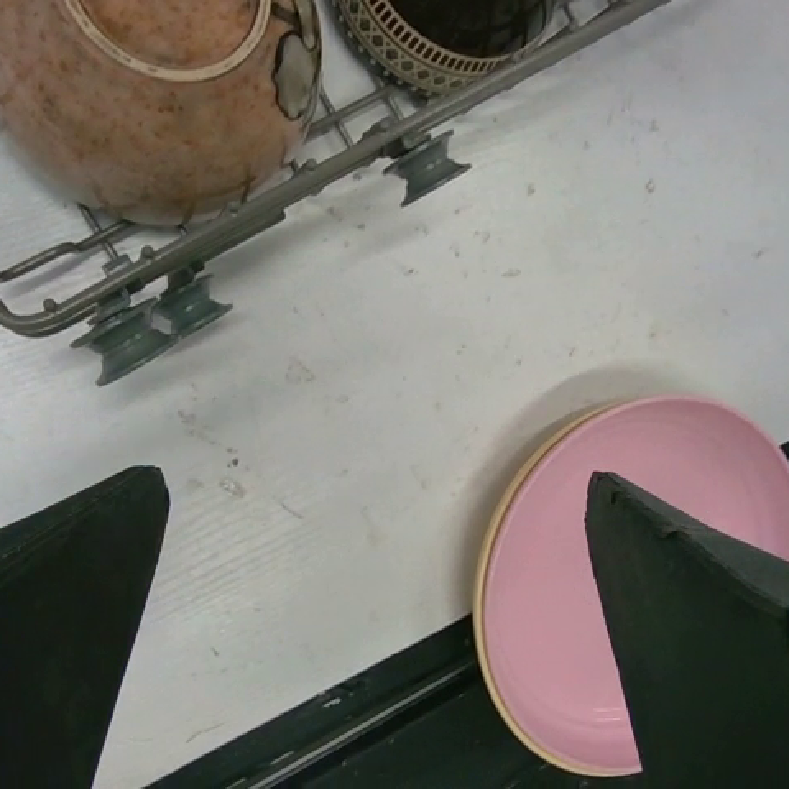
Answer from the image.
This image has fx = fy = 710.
How far laterally do the gripper fingers have to travel to be aligned with the dish rack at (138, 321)?
(a) right by 0.075 m
(b) left by 0.075 m

(b)

How far in front of the end effector tip, along its axis, is the terracotta bowl at (148, 91)?
(a) 0.136 m
(b) 0.216 m

(a)

From the wrist camera view, how far is the top pink plate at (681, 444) from the fingertips?
(a) 0.461 m
(b) 0.169 m
(c) 0.762 m
(d) 0.279 m

(d)

How far ahead of the fingertips is the dish rack, measured along the gripper's pointing direction?
(a) 0.123 m
(b) 0.043 m
(c) 0.026 m
(d) 0.073 m

(d)

Can you see if the terracotta bowl at (148, 91) is left of the fingertips?
(a) Yes
(b) No

(a)

